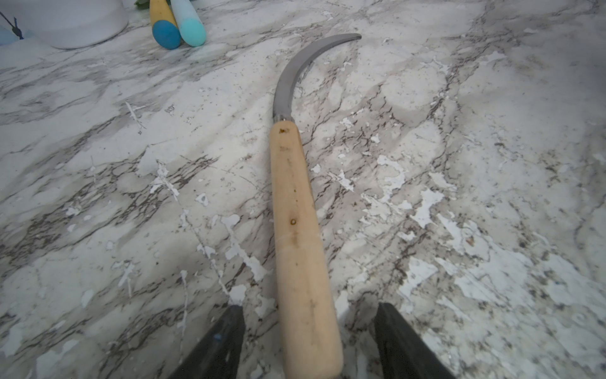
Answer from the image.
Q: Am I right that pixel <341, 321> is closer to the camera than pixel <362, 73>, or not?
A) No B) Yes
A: B) Yes
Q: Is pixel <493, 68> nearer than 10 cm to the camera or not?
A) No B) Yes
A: A) No
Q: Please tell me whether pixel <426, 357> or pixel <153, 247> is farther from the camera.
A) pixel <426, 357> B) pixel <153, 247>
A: B) pixel <153, 247>
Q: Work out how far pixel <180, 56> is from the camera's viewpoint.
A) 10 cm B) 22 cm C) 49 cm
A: B) 22 cm
